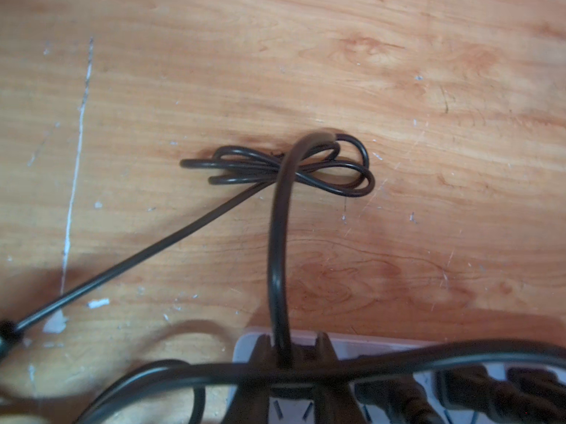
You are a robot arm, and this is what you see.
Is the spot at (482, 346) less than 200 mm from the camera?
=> Yes.
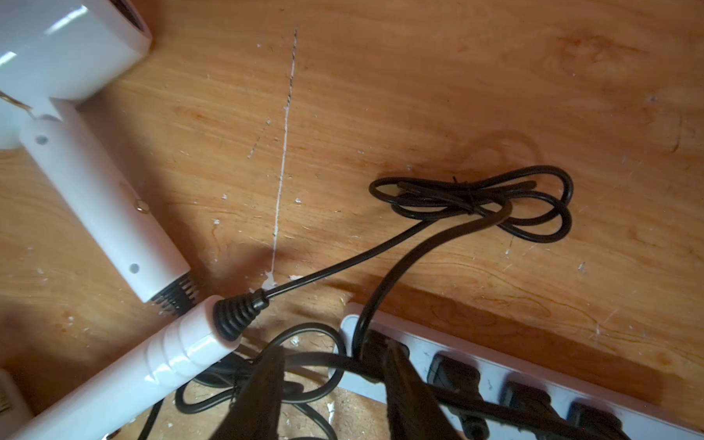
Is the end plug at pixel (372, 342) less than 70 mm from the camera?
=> No.
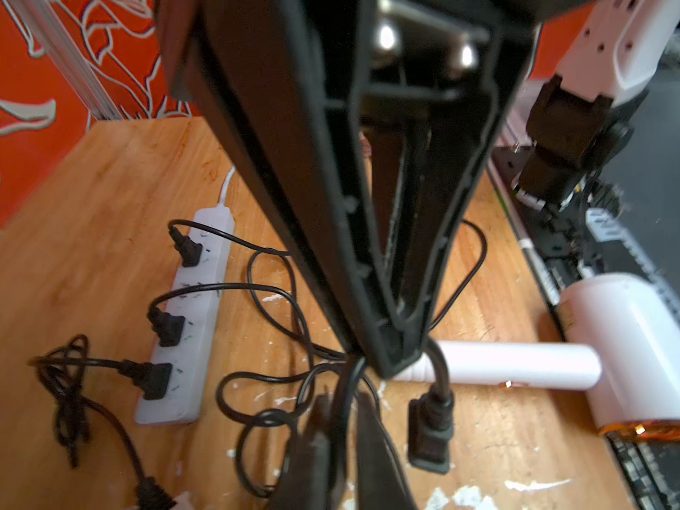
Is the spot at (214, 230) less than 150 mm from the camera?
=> No.
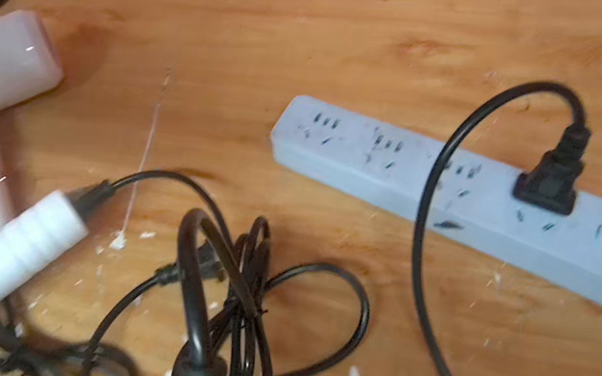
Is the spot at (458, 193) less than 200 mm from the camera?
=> No.
